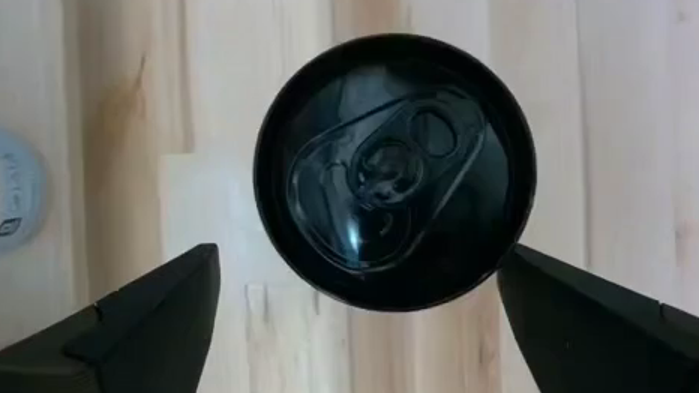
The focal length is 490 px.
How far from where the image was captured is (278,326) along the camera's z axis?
10.04 inches

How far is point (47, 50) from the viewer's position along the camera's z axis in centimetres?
20.4

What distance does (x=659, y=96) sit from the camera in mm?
251

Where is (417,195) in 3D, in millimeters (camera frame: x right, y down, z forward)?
(13, 0, 96)

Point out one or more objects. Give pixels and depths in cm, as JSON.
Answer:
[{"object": "can", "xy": [396, 173], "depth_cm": 9.6}]

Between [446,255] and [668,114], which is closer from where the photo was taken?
[446,255]

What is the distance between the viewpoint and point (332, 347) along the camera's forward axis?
0.838 feet

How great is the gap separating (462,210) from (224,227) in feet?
0.591

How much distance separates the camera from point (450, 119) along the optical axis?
0.096m

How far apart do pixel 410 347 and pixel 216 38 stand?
0.190 m

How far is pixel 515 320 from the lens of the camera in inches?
4.05

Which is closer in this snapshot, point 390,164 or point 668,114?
point 390,164

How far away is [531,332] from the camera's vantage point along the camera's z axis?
9.6cm

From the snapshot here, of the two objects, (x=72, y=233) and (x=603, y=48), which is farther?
(x=603, y=48)

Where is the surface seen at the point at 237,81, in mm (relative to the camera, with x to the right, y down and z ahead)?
(-59, -60, 249)

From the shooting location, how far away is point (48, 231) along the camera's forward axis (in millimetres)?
207

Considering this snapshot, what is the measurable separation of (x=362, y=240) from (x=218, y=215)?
0.173 metres

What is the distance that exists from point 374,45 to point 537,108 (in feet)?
0.586
